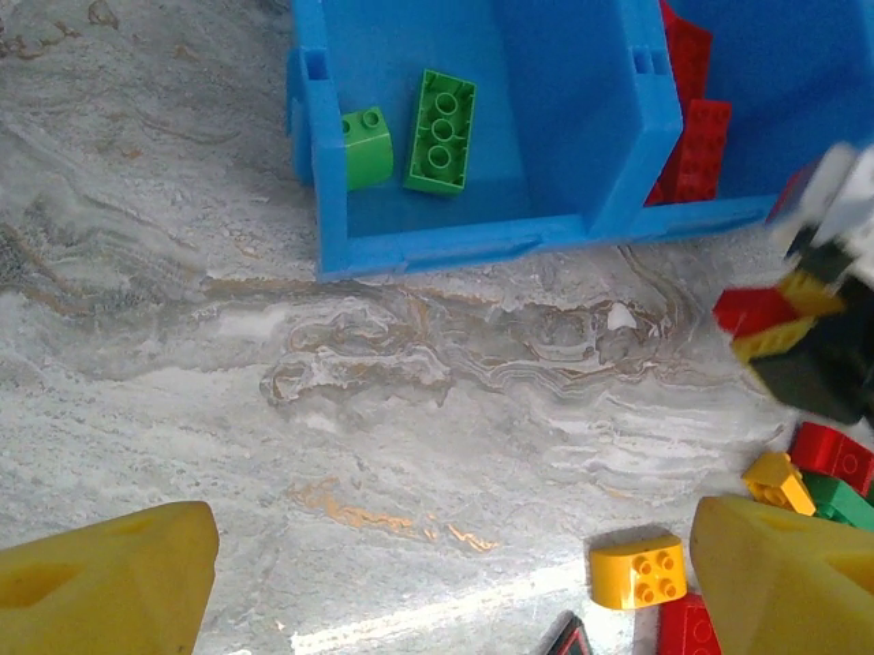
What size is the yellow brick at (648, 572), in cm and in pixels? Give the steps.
True size ≈ 5.7 cm
Edges: (591, 584), (682, 566)
Size in the image = √((682 - 591)² + (584 - 566)²) = 93 px
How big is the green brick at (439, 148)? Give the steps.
True size ≈ 6.8 cm
Edges: (433, 193), (451, 76)
Size in the image = √((451 - 433)² + (193 - 76)²) = 118 px
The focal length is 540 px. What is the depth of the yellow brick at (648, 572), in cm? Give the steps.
Depth = focal length · true size / size in the image = 540 · 5.7 / 93 = 33.1 cm
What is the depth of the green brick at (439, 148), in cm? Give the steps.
Depth = focal length · true size / size in the image = 540 · 6.8 / 118 = 31.1 cm
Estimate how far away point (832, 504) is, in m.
0.352
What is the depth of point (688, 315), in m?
0.368
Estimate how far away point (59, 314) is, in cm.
26.0
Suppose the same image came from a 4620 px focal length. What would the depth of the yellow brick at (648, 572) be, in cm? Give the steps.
Depth = focal length · true size / size in the image = 4620 · 5.7 / 93 = 283.2 cm
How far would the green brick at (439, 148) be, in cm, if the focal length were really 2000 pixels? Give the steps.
Depth = focal length · true size / size in the image = 2000 · 6.8 / 118 = 115.3 cm
